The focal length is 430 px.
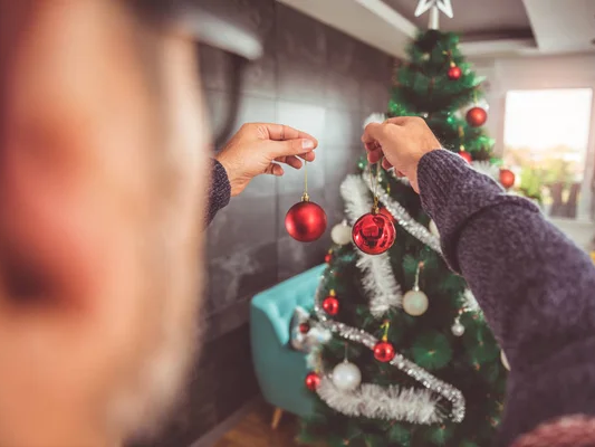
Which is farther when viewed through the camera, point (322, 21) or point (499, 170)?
point (322, 21)

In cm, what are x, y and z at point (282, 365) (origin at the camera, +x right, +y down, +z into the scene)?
(-7, 67, 203)

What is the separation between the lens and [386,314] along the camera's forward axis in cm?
124

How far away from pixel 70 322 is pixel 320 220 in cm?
32

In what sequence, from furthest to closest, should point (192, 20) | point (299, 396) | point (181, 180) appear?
point (299, 396), point (192, 20), point (181, 180)

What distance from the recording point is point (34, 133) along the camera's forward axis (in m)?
0.41

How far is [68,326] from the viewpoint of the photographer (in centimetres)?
47

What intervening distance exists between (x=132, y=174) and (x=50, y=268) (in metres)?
0.18

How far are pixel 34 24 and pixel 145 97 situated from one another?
0.78 ft

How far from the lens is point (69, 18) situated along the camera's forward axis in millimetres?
440

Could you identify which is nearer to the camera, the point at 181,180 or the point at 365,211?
the point at 181,180

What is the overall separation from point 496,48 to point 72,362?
3827mm

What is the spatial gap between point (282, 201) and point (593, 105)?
9.69ft

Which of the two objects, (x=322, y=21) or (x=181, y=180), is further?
(x=322, y=21)

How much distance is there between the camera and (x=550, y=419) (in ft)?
0.96

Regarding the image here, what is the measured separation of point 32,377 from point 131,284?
0.22 meters

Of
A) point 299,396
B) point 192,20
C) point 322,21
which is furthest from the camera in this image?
point 322,21

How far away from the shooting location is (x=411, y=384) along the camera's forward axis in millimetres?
1271

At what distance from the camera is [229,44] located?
6.23ft

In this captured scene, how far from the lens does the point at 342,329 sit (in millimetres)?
1301

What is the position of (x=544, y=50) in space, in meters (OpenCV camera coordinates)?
(1.96, -1.37, 3.43)

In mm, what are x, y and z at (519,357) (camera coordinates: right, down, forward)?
(174, 104, 338)

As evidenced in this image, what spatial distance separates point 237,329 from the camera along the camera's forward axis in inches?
85.0
